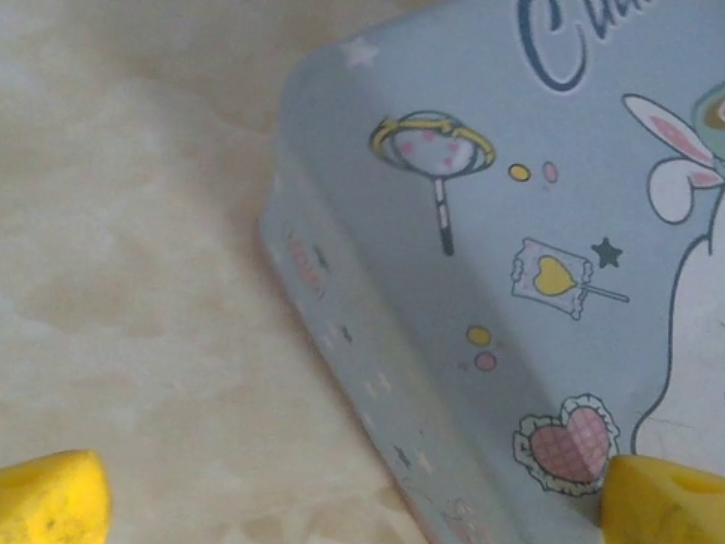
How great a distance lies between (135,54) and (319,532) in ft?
0.475

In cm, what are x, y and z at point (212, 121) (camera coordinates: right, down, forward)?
(-4.4, -4.4, 17.1)

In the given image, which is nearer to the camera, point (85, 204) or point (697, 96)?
point (697, 96)

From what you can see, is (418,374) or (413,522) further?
(413,522)

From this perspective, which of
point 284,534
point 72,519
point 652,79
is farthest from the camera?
point 284,534

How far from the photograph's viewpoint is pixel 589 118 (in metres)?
0.112

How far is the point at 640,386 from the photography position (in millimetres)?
102

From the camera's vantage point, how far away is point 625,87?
11.6cm

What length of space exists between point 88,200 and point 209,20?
0.222ft

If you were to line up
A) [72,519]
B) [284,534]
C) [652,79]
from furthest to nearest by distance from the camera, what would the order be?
[284,534]
[652,79]
[72,519]

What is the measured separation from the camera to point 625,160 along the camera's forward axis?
11.2 centimetres

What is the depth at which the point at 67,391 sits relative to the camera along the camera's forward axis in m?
0.145

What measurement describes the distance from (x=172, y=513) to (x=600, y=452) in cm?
10.4

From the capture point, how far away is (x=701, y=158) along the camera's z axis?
117mm

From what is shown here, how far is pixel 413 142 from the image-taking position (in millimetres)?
101

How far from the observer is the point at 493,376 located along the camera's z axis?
0.098m

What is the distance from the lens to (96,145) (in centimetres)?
16.1

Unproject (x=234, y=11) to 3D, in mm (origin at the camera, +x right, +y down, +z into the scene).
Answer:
(-40, -82, 181)

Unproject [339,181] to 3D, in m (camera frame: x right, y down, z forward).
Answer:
(-0.004, -0.016, 0.102)

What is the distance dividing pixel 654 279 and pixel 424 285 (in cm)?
4.3

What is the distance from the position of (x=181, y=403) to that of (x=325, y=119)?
8.9 centimetres

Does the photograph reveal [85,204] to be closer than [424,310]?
No

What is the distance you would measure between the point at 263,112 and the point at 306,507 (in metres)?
0.113
